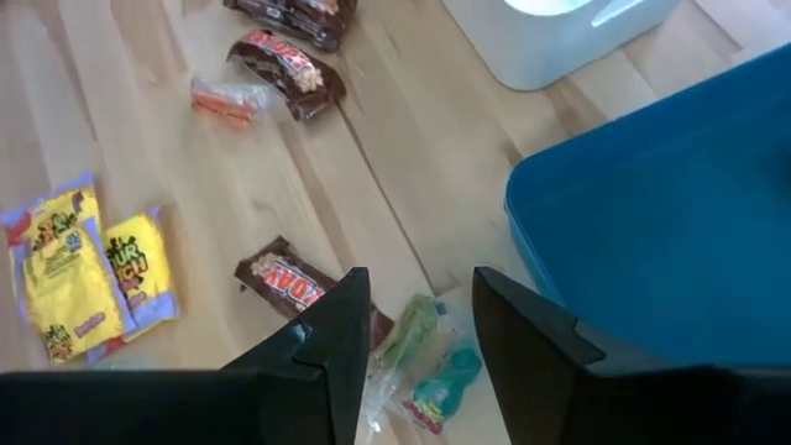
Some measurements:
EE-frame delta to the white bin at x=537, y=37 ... 5.9 cm to the right / 7.0 cm up / 11.8 cm forward.
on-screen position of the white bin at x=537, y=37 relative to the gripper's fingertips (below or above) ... Above.
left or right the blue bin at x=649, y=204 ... Right.
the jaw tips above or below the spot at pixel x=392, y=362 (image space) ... Above.
